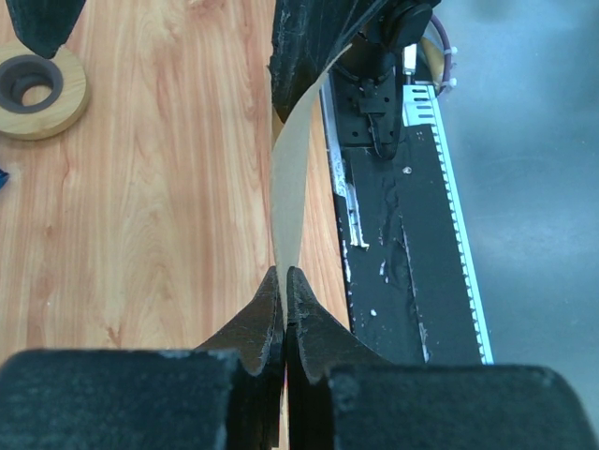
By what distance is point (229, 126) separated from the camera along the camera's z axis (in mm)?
405

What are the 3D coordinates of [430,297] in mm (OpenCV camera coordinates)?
(122, 68, 382)

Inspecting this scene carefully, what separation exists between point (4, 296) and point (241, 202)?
21.5 centimetres

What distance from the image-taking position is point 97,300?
338mm

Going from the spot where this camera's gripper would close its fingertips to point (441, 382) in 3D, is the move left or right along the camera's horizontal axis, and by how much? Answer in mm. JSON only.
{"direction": "right", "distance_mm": 17}

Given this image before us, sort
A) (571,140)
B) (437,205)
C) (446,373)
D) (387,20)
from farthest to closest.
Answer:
(571,140) → (437,205) → (387,20) → (446,373)

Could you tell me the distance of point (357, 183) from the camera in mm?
407

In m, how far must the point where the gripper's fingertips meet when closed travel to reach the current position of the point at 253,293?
0.219

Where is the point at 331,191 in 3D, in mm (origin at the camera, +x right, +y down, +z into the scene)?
(32, -33, 404)

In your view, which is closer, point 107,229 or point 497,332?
point 107,229

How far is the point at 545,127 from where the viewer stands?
466 mm

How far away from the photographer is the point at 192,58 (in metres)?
0.420

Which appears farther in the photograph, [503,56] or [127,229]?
[503,56]

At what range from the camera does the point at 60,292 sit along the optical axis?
334 millimetres

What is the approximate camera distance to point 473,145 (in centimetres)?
44.2

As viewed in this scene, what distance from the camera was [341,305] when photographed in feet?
1.218

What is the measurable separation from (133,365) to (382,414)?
0.020 m

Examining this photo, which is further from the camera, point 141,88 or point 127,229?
point 141,88

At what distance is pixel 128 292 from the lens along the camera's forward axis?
13.52 inches

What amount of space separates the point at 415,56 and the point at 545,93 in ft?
0.533

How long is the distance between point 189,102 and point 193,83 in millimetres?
22

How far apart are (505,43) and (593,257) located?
268mm

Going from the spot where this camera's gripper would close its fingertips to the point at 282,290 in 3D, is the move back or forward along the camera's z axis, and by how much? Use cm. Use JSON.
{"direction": "back", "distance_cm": 3.1}

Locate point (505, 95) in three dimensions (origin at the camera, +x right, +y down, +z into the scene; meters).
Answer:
(0.237, -0.149, 0.470)

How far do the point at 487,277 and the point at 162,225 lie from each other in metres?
0.315

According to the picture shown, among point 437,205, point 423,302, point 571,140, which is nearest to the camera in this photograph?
point 423,302

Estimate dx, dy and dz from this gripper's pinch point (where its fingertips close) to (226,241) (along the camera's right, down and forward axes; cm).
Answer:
(-6.2, -0.4, 22.1)
